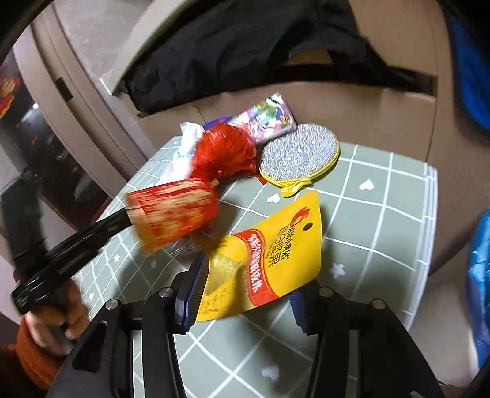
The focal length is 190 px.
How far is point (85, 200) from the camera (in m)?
0.945
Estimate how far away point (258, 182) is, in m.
0.239
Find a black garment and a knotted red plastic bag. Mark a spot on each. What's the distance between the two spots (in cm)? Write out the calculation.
Black garment: at (213, 62), depth ≈ 22.1 cm
Knotted red plastic bag: at (225, 151), depth ≈ 20.8 cm
Offset in the image plane ≈ 15.7 cm
Depth offset = 22.1 - 20.8 = 1.3 cm
Total distance = √(offset in the image plane² + depth offset²) = √(15.7² + 1.3²) = 15.8 cm
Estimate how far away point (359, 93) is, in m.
0.158
